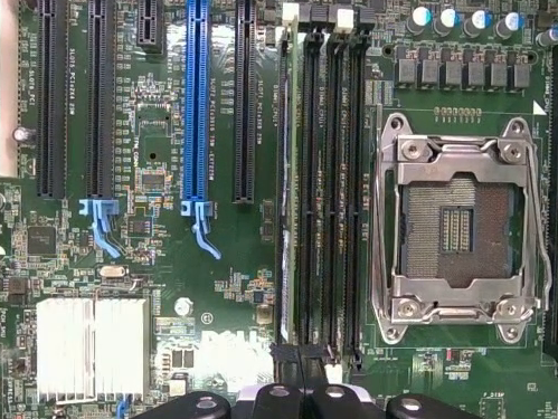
> Range to point (225, 200)? Give it in inches. Number only.
7.6
> Compute the depth of point (170, 151) in camera coordinates. Give it in inches. Number only.
7.6
> What's the depth to point (517, 250)? Give it in inches. Number only.
7.8
